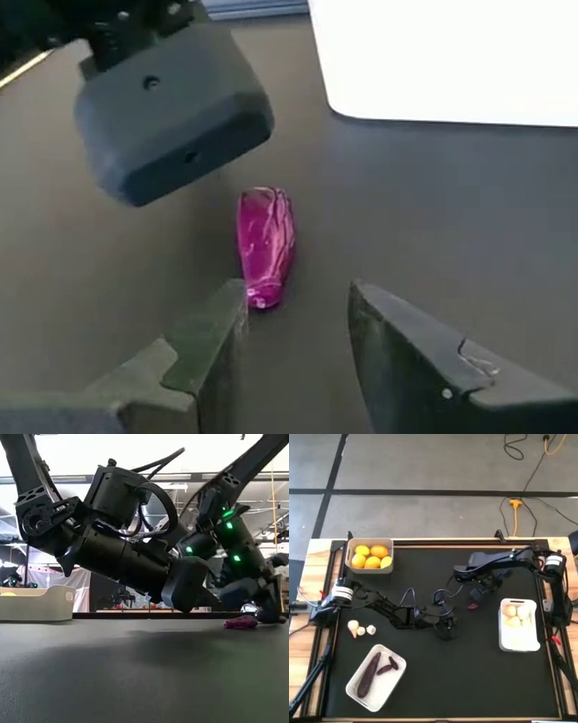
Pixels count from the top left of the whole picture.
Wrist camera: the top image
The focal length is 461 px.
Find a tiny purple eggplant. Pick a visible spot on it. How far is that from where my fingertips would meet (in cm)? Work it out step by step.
Where the fingertips would meet: at (300, 298), depth: about 11.0 cm
Tiny purple eggplant: at (268, 247), depth: about 15.9 cm
Ahead = object depth - fingertip depth = 15.9 - 11.0 = 4.9 cm
Right of the fingertips: about -0.6 cm
Down from the fingertips: about -0.9 cm
Total distance = sqrt(ahead^2 + right^2 + down^2) = sqrt(4.9^2 + (-0.6)^2 + (-0.9)^2) = 5.0 cm
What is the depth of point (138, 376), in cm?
6.3
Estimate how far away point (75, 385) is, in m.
0.150
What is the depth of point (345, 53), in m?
0.222
